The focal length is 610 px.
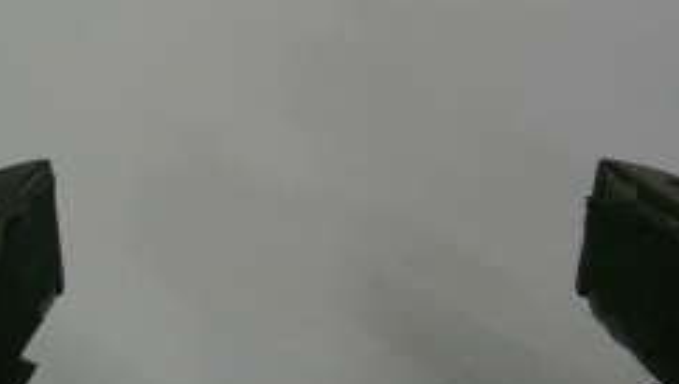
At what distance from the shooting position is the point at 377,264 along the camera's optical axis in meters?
0.16

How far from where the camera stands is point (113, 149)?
0.18 m

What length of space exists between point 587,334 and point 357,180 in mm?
65

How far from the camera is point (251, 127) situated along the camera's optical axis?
0.585ft

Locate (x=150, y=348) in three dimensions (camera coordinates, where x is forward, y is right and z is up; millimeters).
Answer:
(153, -48, -40)

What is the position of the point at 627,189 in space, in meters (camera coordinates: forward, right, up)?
(0.087, 0.038, 0.001)

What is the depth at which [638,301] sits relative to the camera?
8.7 cm

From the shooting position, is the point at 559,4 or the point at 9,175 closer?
the point at 9,175

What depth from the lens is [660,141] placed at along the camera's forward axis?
0.16 meters

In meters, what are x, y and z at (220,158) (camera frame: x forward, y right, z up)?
(0.175, -0.035, 0.010)

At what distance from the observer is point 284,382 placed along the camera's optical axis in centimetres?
14.6

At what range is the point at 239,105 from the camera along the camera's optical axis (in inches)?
7.16

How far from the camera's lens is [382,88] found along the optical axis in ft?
0.59

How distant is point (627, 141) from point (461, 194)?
0.04 metres

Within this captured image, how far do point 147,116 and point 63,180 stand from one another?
0.03m

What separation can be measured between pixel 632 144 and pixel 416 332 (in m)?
0.07

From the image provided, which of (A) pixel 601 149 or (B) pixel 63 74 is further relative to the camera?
(B) pixel 63 74

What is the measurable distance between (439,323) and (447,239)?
21 mm

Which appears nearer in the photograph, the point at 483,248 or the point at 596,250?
the point at 596,250

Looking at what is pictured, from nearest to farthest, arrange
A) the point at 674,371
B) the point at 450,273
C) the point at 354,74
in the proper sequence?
the point at 674,371 < the point at 450,273 < the point at 354,74

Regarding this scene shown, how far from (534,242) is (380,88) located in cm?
6.0

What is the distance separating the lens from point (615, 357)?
5.56 inches

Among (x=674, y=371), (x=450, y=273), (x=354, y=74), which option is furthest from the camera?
(x=354, y=74)
